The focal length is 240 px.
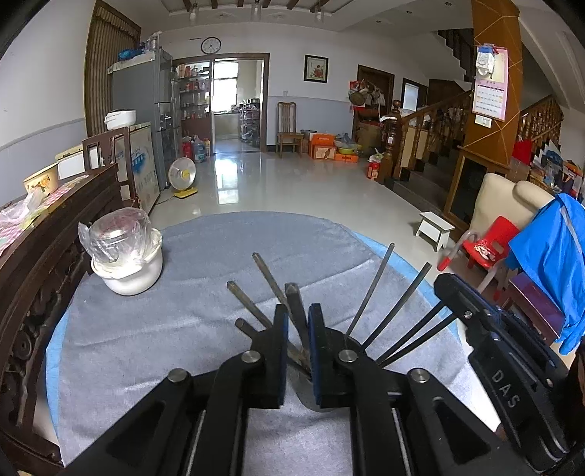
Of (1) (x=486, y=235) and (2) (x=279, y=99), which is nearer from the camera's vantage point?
(1) (x=486, y=235)

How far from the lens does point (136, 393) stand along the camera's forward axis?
0.243 meters

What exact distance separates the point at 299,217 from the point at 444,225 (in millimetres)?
1539

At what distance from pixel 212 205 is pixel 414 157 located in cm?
267.3

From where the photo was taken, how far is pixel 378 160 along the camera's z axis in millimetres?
3046

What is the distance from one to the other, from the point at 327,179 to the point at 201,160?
2.195 metres

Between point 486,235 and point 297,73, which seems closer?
point 486,235

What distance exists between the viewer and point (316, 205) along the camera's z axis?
91.28 inches

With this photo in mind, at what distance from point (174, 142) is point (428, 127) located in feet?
11.881

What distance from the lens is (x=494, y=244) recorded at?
121.3cm

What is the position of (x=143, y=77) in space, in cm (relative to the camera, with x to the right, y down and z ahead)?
(-164.5, -180.9, 178.1)

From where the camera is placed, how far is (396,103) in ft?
8.278

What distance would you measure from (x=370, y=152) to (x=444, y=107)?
6.036ft

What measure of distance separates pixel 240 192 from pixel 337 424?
252.6 cm

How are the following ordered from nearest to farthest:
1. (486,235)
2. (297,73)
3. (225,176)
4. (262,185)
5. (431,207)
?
1. (486,235)
2. (431,207)
3. (262,185)
4. (225,176)
5. (297,73)

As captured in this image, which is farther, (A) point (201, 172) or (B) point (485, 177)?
(A) point (201, 172)

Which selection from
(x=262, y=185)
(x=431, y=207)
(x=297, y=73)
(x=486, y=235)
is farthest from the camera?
(x=297, y=73)

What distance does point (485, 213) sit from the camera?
132.2cm

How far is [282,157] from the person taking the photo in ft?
13.233

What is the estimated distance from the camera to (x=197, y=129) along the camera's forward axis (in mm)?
3761

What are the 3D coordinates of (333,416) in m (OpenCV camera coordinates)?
(0.056, 0.244, 0.253)

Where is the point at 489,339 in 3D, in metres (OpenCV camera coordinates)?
(0.087, 0.043, 0.070)

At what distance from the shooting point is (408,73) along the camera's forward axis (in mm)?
3952
